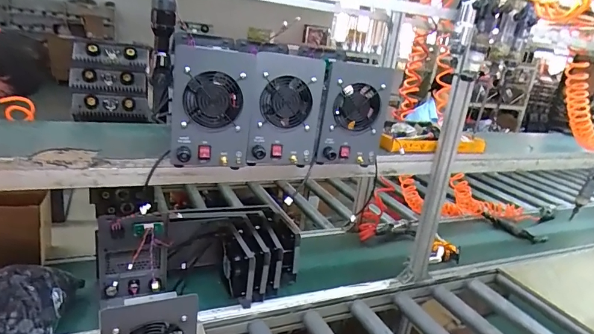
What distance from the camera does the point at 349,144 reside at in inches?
37.68

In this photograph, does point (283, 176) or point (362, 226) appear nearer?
point (283, 176)

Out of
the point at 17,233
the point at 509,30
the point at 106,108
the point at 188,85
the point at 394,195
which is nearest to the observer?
the point at 188,85

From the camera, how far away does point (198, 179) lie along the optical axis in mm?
933

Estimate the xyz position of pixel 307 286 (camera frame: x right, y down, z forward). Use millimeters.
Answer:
(30, 343, 1161)

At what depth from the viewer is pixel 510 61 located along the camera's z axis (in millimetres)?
1034

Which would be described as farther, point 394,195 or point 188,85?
point 394,195

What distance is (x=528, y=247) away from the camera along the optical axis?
160.1 cm

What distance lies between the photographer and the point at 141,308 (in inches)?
26.02

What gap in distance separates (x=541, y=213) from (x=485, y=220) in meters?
0.359

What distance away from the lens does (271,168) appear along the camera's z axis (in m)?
0.966

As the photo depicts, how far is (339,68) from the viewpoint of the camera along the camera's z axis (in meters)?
0.902

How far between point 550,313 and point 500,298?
14.6 centimetres

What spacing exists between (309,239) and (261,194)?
82.4 cm

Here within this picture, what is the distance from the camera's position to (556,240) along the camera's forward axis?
170.4cm

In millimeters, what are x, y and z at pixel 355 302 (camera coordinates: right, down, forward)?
(171, 397, 1180)

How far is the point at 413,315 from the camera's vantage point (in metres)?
1.177

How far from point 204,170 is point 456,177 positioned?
1.220 m

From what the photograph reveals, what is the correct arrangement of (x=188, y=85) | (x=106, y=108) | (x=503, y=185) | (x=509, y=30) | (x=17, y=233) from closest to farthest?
(x=188, y=85) → (x=509, y=30) → (x=17, y=233) → (x=106, y=108) → (x=503, y=185)

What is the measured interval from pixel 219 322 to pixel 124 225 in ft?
1.127

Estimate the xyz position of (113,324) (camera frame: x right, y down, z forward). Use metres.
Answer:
(-0.296, 0.254, 0.648)

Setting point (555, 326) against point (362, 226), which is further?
point (362, 226)

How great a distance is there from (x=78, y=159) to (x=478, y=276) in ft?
4.212
